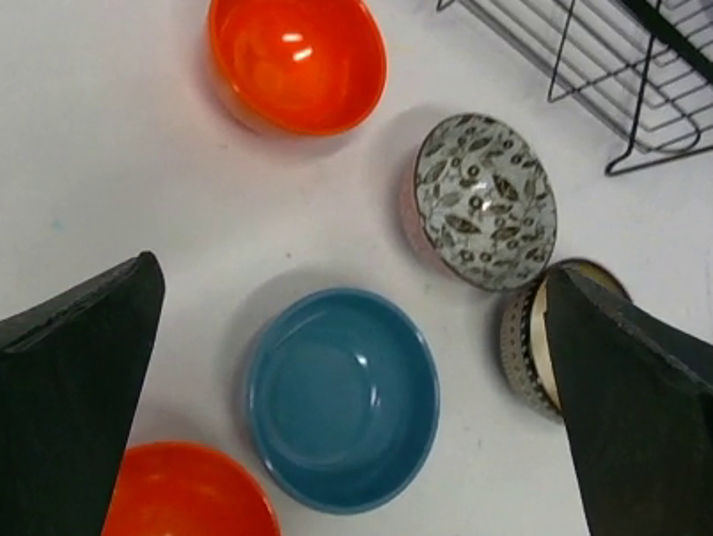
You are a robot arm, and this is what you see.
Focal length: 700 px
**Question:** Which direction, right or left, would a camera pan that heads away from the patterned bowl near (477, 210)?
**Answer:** left

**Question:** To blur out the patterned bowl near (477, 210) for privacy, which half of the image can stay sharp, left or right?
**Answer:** left

